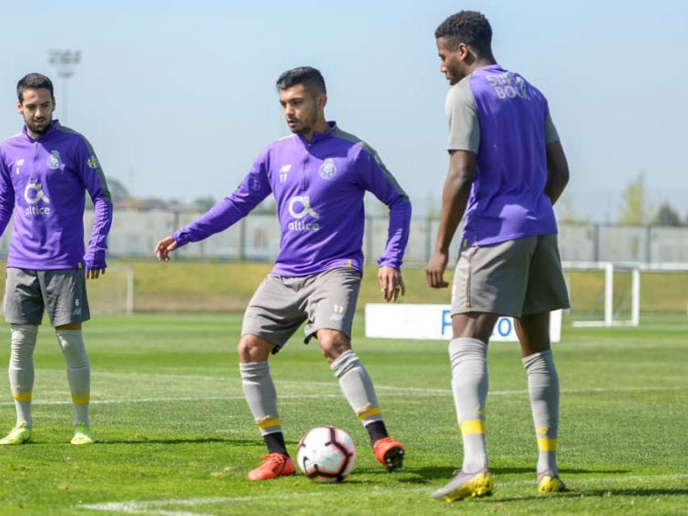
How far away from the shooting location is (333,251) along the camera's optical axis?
51.7 ft

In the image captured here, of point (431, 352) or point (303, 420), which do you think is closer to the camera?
point (303, 420)

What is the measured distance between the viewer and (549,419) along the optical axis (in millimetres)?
14364

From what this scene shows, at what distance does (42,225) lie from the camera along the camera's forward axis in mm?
18803

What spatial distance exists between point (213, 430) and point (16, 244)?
100 inches

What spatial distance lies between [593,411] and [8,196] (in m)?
7.74

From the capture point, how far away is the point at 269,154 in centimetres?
1626

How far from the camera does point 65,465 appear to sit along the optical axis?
53.0 ft

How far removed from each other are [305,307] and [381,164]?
939 mm

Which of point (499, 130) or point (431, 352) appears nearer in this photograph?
point (499, 130)

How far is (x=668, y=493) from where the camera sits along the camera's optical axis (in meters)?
14.3

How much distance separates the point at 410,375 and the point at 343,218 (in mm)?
20205

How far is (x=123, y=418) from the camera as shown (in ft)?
75.0

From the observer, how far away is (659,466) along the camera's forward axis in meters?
17.3

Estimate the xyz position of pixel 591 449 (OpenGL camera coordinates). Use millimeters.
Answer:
(1610, -1245, -19211)

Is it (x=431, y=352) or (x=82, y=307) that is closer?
(x=82, y=307)

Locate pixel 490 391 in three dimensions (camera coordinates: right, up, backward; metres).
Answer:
(1.51, -1.37, -30.27)

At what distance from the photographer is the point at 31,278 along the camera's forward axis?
18772mm

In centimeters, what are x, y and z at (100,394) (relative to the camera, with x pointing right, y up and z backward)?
(-231, -130, -2796)

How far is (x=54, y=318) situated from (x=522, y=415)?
21.7 feet

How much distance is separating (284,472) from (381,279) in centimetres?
115

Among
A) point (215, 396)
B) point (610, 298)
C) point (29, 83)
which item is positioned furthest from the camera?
point (610, 298)

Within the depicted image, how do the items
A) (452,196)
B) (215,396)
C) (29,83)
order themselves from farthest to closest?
(215,396)
(29,83)
(452,196)
